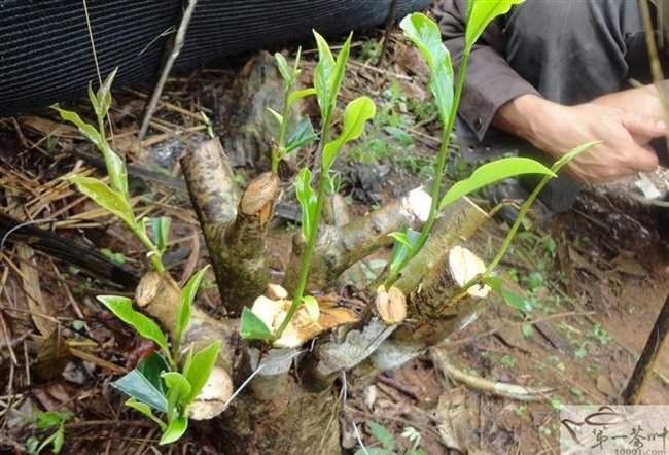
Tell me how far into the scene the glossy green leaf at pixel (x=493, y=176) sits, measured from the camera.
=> Roughly 0.776 m from the viewpoint.
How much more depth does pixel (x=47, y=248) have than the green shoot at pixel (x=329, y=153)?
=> I'd say 0.400 m.
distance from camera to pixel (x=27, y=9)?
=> It's about 1.127 m away.
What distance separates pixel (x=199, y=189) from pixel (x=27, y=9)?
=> I'd say 0.345 m.
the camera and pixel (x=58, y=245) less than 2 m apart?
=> yes
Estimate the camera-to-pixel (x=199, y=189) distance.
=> It's 1.007 m away.
